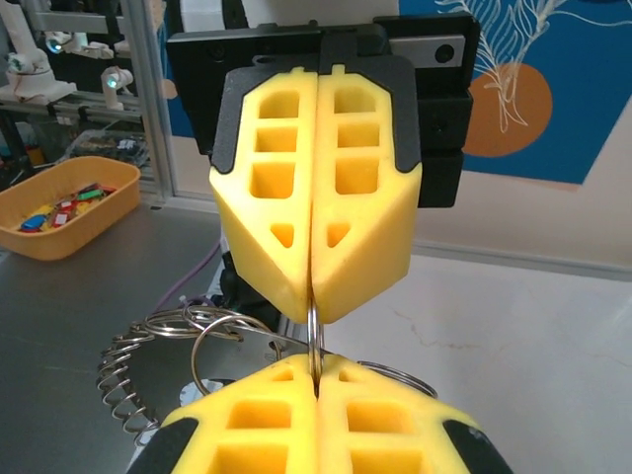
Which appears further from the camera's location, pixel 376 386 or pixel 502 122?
pixel 502 122

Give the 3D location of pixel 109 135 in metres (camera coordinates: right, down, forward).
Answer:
(-0.483, -0.239, 0.908)

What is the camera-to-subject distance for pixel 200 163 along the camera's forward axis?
0.760 metres

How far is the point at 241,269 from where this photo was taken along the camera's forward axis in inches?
3.95

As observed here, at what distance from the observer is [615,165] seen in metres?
0.675

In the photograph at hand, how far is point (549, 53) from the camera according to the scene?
0.581m

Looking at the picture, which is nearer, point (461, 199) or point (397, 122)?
point (397, 122)

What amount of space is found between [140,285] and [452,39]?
0.577 m

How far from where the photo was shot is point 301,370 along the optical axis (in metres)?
0.083

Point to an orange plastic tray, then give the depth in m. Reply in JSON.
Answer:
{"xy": [69, 240], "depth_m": 0.608}

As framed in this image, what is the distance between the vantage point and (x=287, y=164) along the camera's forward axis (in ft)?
0.300

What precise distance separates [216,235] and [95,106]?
0.696m

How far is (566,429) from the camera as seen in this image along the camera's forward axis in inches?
18.17

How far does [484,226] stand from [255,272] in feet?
2.547

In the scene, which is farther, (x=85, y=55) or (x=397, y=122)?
(x=85, y=55)

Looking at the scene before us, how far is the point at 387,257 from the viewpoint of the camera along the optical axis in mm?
90

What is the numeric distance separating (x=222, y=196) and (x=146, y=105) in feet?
2.264

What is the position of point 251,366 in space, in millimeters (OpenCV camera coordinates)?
(-80, 165, 492)
